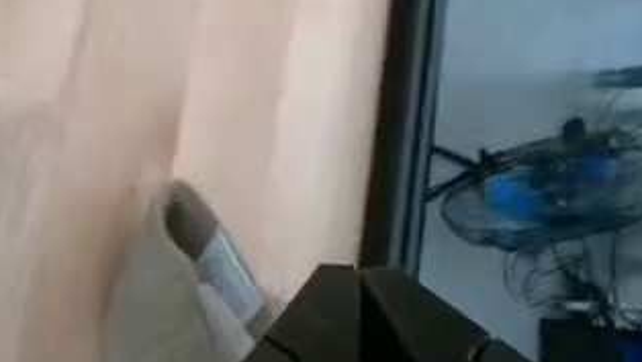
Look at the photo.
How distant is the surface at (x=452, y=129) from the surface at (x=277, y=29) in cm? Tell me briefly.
173.3 cm or so.

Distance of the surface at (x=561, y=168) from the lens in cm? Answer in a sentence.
I'd say 184.1 cm.

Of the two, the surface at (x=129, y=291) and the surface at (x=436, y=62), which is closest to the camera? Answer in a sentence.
That would be the surface at (x=129, y=291).

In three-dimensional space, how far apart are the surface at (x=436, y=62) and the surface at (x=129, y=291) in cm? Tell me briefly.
20.0 cm

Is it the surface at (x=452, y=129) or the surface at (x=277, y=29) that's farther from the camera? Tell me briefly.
Farther: the surface at (x=452, y=129)

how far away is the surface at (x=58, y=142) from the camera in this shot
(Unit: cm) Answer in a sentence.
That's 22.0 cm.

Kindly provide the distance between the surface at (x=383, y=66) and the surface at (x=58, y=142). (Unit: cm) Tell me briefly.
~17.8 cm

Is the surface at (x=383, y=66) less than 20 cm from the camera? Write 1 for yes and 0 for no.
0

